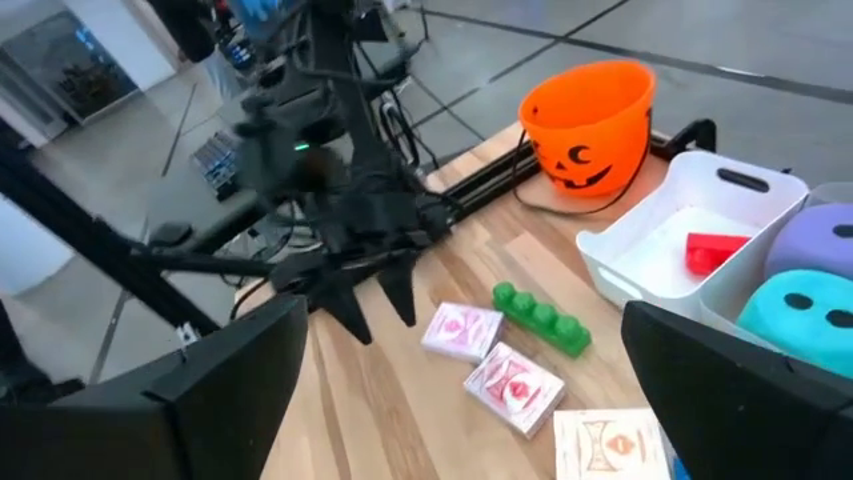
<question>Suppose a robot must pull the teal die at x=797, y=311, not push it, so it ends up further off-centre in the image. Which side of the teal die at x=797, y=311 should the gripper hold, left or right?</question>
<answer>right</answer>
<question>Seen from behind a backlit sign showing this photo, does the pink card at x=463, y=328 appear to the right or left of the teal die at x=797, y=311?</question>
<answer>right</answer>
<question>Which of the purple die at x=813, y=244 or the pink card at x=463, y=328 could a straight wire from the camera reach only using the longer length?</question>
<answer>the pink card</answer>
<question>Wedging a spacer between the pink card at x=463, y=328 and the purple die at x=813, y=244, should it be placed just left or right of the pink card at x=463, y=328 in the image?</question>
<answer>right</answer>
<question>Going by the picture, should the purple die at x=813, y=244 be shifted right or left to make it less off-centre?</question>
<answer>left</answer>
